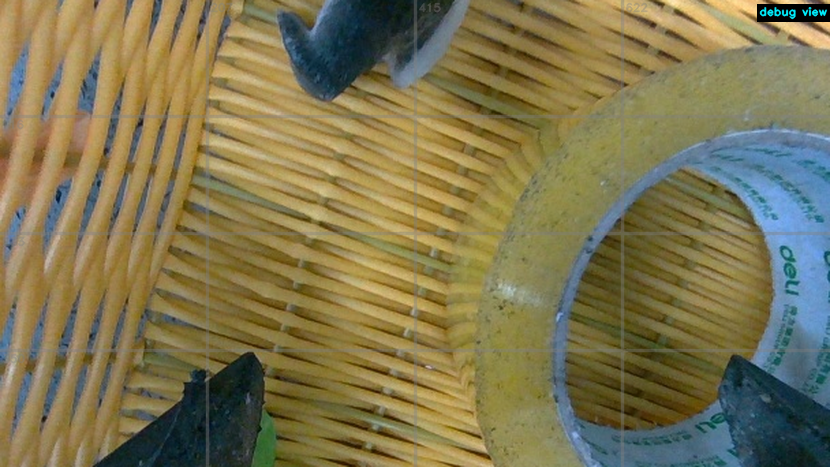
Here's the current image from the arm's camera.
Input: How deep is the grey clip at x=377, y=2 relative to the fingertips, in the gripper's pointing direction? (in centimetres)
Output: 2.8 cm
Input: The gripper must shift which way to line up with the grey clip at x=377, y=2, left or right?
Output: left
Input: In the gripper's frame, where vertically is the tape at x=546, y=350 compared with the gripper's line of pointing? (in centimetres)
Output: 0.6 cm up
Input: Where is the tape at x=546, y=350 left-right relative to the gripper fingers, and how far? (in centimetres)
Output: 1.0 cm to the right
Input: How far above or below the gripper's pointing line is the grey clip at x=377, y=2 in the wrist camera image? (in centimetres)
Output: 6.1 cm up
